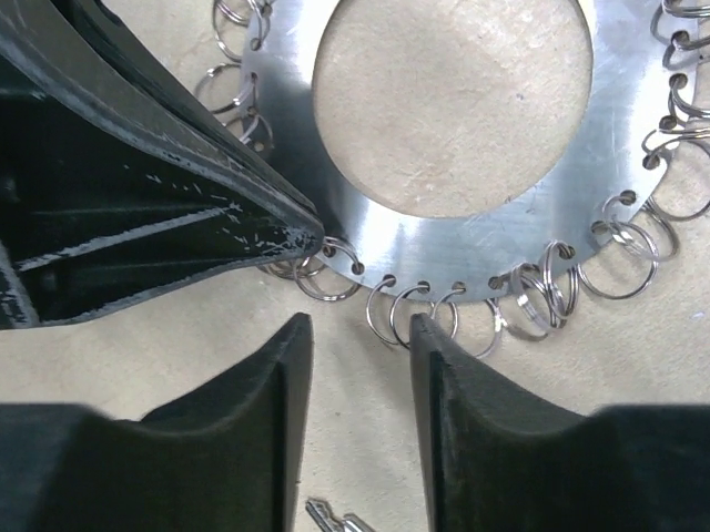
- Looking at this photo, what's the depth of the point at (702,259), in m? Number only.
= 0.135
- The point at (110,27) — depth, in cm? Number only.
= 10.6
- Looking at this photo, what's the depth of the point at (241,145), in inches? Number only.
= 5.2
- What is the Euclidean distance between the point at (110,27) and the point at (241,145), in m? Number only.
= 0.039
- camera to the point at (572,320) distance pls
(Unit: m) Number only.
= 0.146
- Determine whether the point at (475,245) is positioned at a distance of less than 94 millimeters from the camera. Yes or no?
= no
